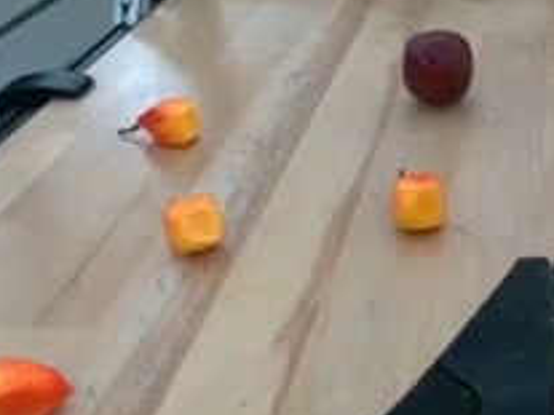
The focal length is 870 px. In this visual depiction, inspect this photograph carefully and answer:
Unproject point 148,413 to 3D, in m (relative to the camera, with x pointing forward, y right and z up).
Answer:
(0.350, -0.046, -0.077)

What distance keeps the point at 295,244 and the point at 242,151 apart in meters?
0.11

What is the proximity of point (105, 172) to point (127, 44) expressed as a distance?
0.20 metres

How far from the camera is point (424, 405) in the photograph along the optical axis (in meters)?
0.07

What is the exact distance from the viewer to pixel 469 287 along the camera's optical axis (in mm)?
376

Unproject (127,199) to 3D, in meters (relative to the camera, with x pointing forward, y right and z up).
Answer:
(0.487, -0.076, 0.005)

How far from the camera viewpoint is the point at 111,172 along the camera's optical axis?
0.52 metres

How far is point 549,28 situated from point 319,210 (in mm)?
274

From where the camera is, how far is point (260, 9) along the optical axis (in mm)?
717

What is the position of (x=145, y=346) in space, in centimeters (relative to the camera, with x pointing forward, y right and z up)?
(38.3, -5.1, -5.7)

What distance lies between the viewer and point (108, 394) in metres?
0.36

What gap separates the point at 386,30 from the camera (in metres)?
0.64

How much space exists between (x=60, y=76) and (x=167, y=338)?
0.985ft

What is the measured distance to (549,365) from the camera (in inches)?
2.84

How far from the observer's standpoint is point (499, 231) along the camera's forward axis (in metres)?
0.41

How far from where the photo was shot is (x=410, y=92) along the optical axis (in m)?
0.53

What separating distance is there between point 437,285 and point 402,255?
0.095 ft

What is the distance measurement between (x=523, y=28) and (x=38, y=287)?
1.253 feet
